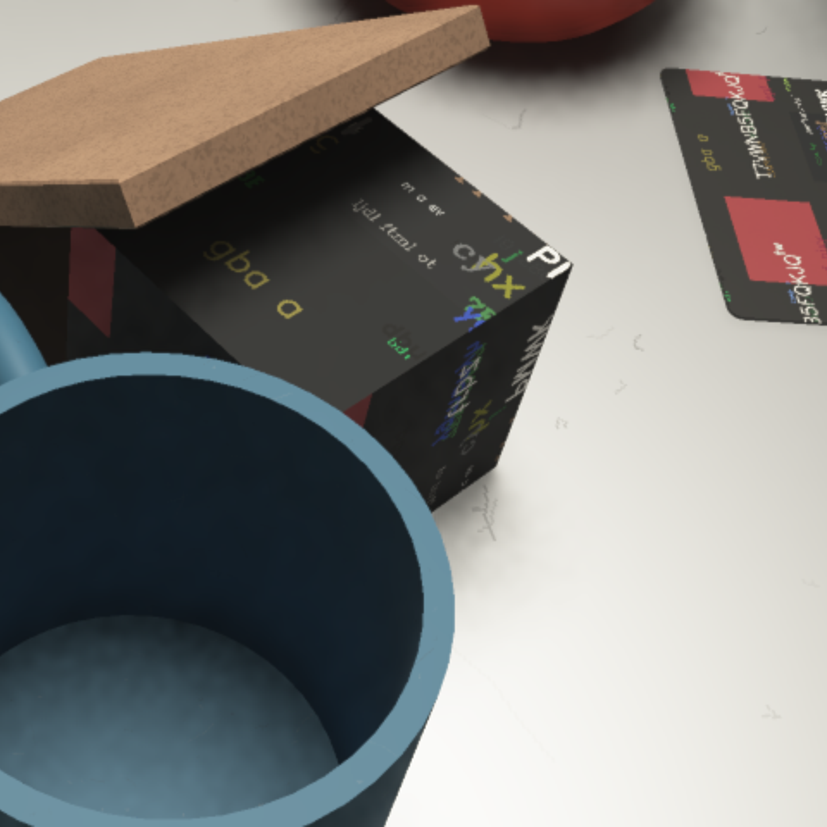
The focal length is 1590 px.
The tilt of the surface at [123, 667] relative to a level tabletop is 0 deg.
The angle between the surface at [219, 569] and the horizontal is 90 deg.
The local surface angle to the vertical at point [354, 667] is 0 deg.
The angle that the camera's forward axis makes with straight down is 42 deg.
